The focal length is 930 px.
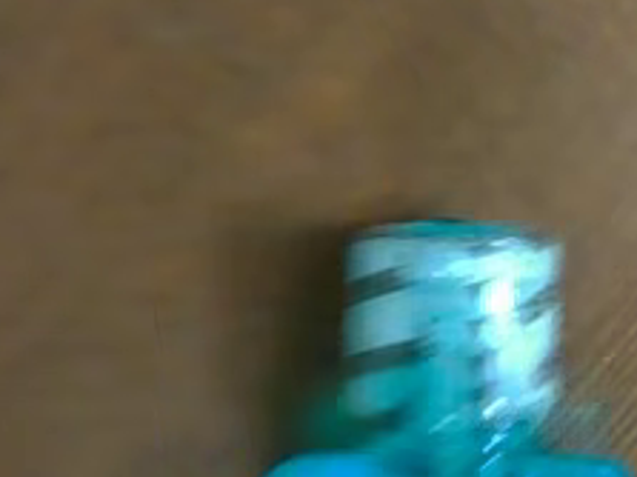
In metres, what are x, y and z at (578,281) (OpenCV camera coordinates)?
(0.048, 0.008, 0.166)

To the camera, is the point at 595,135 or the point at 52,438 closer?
the point at 595,135

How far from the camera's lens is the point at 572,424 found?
0.554 ft

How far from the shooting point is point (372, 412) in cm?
14.5

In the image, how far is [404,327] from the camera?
0.454 feet

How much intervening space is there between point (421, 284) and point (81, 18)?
81 millimetres

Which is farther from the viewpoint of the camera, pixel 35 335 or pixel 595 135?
pixel 35 335

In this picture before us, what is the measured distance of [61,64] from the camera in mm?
176

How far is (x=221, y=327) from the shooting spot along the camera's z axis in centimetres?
17.7

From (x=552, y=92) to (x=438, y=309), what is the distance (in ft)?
0.170

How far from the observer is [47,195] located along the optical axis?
0.179 m

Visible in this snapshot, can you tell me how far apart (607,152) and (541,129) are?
1.3cm

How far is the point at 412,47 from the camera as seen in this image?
0.166 metres

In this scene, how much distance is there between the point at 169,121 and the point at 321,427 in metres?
0.062

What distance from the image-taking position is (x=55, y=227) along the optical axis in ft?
0.589

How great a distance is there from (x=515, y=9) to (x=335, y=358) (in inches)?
2.81

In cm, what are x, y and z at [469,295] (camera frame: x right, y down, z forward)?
(2.2, 0.8, 13.4)

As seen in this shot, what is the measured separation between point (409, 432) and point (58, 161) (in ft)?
0.269

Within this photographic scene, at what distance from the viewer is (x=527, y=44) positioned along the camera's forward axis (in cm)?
16.3

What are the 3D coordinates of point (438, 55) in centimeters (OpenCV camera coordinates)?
(2.2, -3.3, 16.5)
